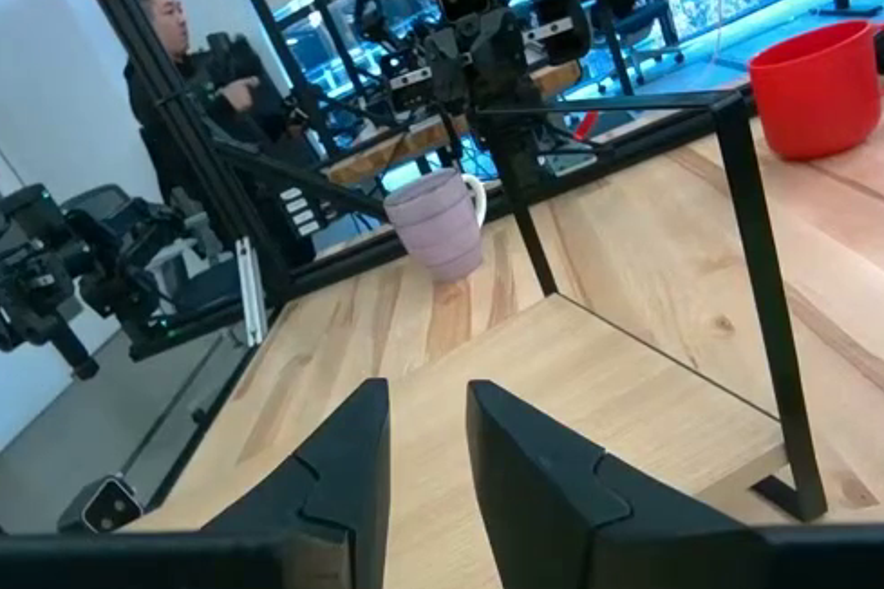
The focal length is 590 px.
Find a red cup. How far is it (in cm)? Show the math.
Location: (819, 94)
Edges: (819, 30), (852, 145)
Size in pixels = sqrt((852 - 819)^2 + (145 - 30)^2) = 120 px
True size ≈ 10.4 cm
Distance from the camera = focal length * true size / size in pixels = 590 * 10.4 / 120 = 51.1 cm
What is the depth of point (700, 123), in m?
0.67
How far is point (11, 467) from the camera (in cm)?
313.1
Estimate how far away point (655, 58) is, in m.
4.27
